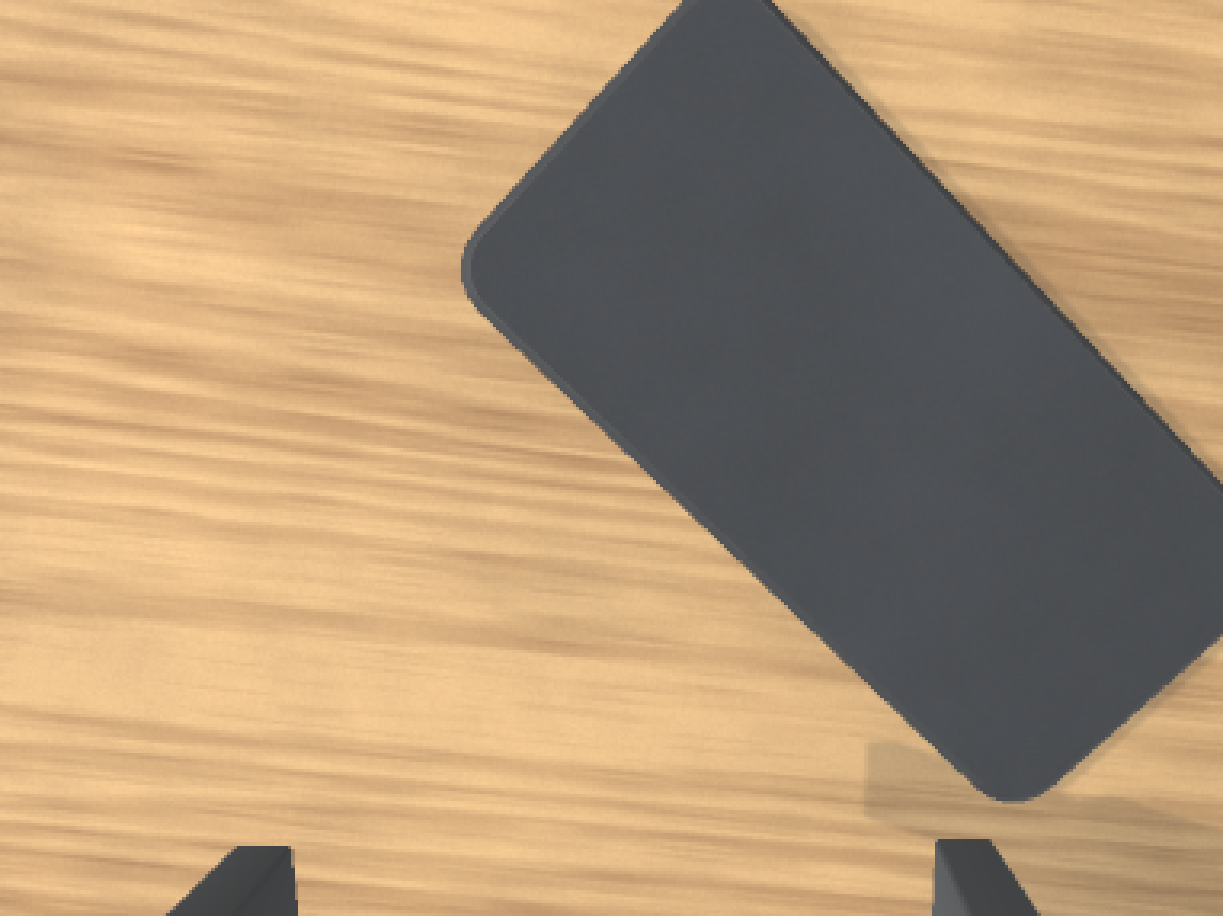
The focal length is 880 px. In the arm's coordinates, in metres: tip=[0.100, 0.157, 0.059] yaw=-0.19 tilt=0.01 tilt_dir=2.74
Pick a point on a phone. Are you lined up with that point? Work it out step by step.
Phone: at (866, 398)
Going straight down, the gripper lands at: (661, 648)
Gap right in the image ≈ 0.036 m
Gap up in the image ≈ 0.048 m
Image right, in the arm's axes = (cos(yaw), sin(yaw)) = (cos(-0.19), sin(-0.19)) = (0.982, -0.189)
Image up, in the arm's axes = (-sin(yaw), cos(yaw)) = (0.189, 0.982)
Move = gap right · image right + gap up · image up = 0.036 · (0.982, -0.189) + 0.048 · (0.189, 0.982) = (0.044, 0.040) m
New position = tip + move = (0.100, 0.157) + (0.044, 0.040) = (0.144, 0.197) m
Length of the move = √(0.044² + 0.040²) = 0.059 m
Lined up (within 0.02 m)? 0.059 ≥ 0.02, so no
